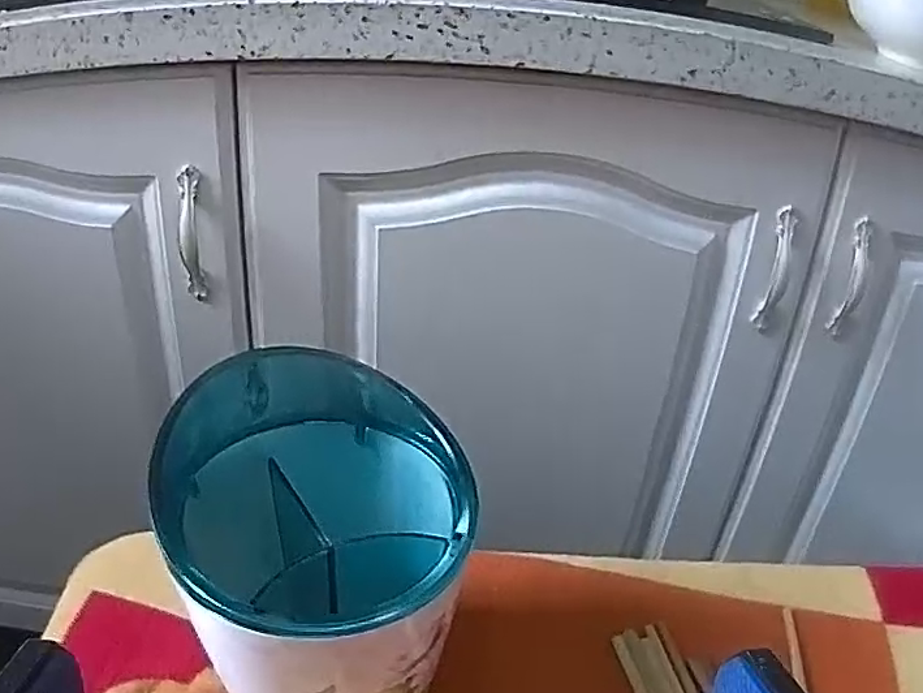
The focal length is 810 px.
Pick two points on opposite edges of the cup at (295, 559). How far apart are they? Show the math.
Real size ≈ 11.5 cm
Edges: (186, 606), (473, 483)
Size in pixels = √((473 − 186)² + (606 − 483)²) = 312 px
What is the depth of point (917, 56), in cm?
47.8
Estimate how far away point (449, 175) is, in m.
0.543
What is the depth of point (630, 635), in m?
0.383
